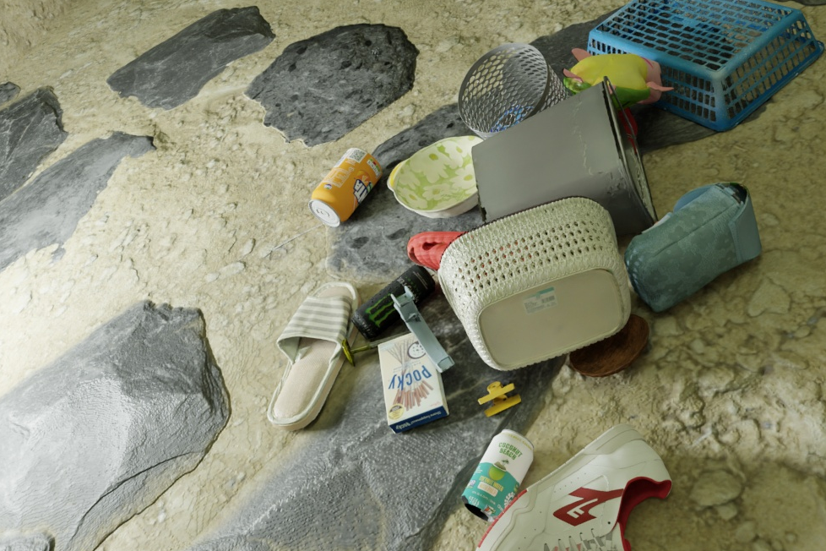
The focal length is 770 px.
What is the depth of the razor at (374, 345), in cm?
116.6
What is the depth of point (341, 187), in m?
1.389
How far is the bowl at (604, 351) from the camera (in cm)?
101.3
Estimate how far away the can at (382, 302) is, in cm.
119.7
